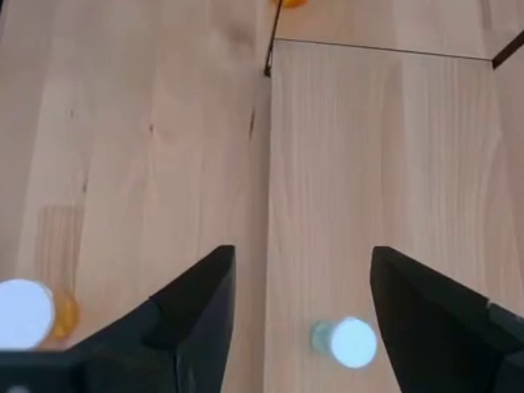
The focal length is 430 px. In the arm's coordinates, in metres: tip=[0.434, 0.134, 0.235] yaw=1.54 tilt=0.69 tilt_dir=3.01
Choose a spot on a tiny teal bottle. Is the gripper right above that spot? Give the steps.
Tiny teal bottle: at (346, 341)
Where the gripper would land: (252, 318)
Error right in the picture ≈ 0.048 m
Error up in the picture ≈ -0.018 m
Picture right, in the arm's axes = (cos(yaw), sin(yaw)) = (cos(1.54), sin(1.54)) = (0.031, 1.000)
Picture up, in the arm's axes = (-sin(yaw), cos(yaw)) = (-1.000, 0.031)
Move = error right × picture right + error up × picture up = 0.048 × (0.031, 1.000) + (-0.018) × (-1.000, 0.031) = (0.019, 0.047) m
Target = tip + move = (0.434, 0.134) + (0.019, 0.047) = (0.453, 0.181) m
Distance to move = √(0.019² + 0.047²) = 0.051 m
Lined up (within 0.02 m)? 0.051 ≥ 0.02, so no
